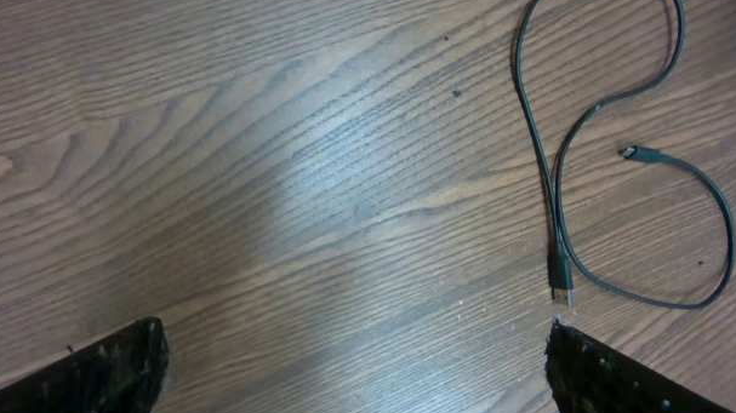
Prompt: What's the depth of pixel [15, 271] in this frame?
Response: 0.236 m

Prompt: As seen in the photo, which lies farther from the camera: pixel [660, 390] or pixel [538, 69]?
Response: Pixel [538, 69]

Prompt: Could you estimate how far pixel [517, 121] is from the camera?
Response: 0.299 m

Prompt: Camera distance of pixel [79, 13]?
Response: 0.238 m

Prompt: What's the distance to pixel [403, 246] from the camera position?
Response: 0.284 m

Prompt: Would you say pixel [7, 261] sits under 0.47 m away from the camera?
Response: Yes

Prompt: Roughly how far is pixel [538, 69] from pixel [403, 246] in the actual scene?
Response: 0.171 m

